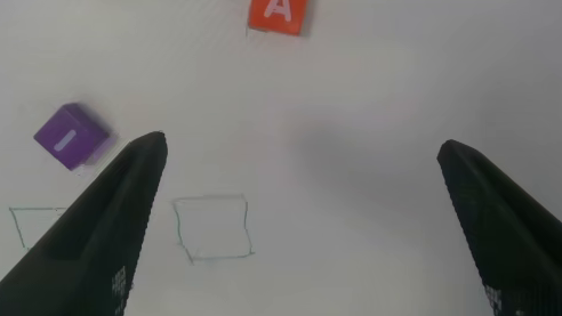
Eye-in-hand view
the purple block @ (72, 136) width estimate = 3.0 centimetres
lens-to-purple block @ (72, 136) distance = 22.2 centimetres
